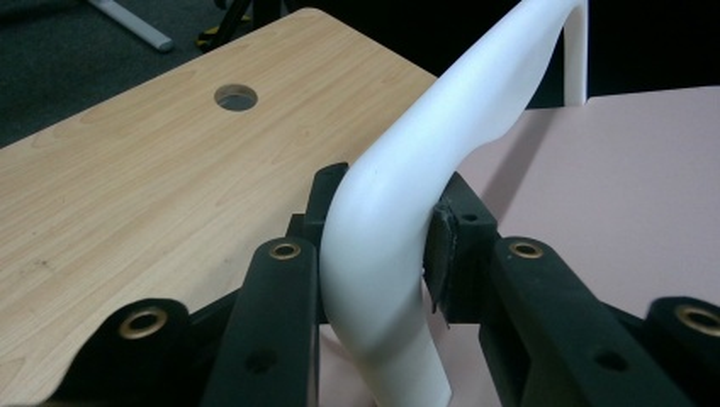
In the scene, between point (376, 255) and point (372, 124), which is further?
point (372, 124)

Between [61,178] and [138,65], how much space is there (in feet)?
4.213

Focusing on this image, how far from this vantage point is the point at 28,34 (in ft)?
4.397

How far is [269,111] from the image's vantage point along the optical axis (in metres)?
0.442

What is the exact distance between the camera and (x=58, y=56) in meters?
1.312

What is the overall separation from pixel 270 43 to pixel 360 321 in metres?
0.520

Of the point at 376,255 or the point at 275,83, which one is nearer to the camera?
the point at 376,255

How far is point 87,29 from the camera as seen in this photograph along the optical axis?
1425 mm

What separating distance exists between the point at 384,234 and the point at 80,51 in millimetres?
1736

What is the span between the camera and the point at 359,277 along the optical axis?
85mm

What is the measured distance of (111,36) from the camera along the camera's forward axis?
1430 millimetres

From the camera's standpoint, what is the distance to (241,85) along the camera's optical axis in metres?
0.459

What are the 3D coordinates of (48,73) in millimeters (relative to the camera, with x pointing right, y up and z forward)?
(-1074, 449, 1259)

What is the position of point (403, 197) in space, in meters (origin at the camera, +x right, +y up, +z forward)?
(0.010, 0.001, 0.087)

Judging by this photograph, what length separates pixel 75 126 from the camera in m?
0.371

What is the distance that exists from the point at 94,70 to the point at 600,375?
1683mm

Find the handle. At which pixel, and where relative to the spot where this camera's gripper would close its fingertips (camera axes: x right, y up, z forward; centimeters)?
[382, 229], offset (0.0, -1.1, -2.3)

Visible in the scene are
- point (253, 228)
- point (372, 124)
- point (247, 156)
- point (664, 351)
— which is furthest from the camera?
point (372, 124)
